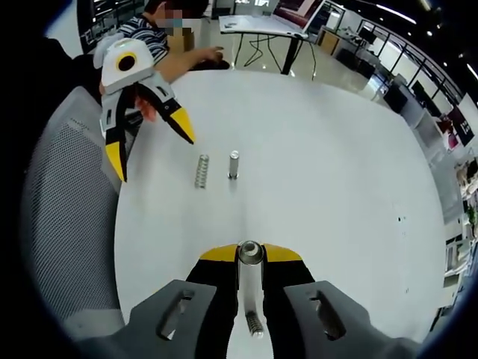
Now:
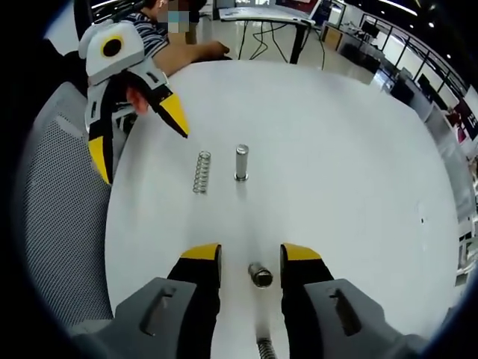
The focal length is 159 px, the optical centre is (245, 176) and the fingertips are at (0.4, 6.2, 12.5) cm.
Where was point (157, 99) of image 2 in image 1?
[167, 111]
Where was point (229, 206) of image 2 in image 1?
[223, 199]
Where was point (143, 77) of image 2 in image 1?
[153, 90]
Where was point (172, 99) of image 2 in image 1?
[181, 112]
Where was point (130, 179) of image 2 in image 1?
[139, 178]
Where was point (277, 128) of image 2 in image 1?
[265, 136]
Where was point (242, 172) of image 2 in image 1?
[234, 172]
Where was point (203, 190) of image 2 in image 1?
[203, 186]
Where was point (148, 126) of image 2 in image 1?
[154, 130]
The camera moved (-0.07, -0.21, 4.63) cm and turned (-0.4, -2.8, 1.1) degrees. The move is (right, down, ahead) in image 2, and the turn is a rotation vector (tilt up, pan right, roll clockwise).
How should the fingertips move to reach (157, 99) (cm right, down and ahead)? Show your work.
Same point in image 1: (167, 111)
Lens distortion: too large to triangulate
Estimated depth ~ 14.0 cm
Right of the camera ~ -9.6 cm
Down from the camera ~ -8.5 cm
From the fingertips = (right, down, depth) - fingertips = (-9.6, -8.5, 14.0) - (0.4, 6.2, 12.5) = (-10.0, -14.7, 1.5) cm
Would the fingertips close on that exact spot? no
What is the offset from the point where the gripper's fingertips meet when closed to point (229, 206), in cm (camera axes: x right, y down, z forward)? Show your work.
Same point in image 1: (223, 199)
Lens distortion: small
Corrected for the turn = (223, 199) rotated by (0.4, 2.8, -1.1) degrees = (231, 198)
Disparity in y = 198 - 206 = -8 px, too small to triangulate
Estimated depth ~ 17.8 cm
Right of the camera = (x - centre x) * depth / focal length = (229 - 245) * 17.8 / 159 = -1.8 cm
Down from the camera = (y - centre y) * depth / focal length = (206 - 176) * 17.8 / 159 = 3.4 cm
From the fingertips = (right, down, depth) - fingertips = (-1.8, 3.4, 17.8) - (0.4, 6.2, 12.5) = (-2.2, -2.8, 5.3) cm
Would the fingertips close on that exact spot? no
